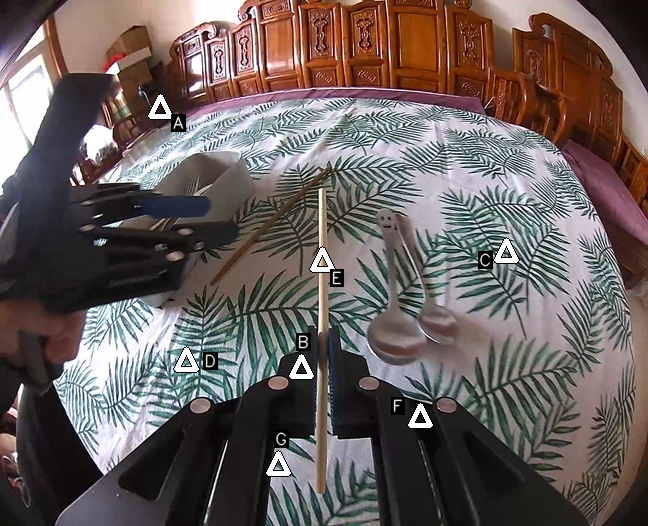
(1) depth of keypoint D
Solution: Approx. 18.6 cm.
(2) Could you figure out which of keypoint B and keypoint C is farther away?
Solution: Keypoint C.
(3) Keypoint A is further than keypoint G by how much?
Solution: Approx. 107.9 cm.
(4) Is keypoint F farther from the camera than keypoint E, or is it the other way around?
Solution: Keypoint E.
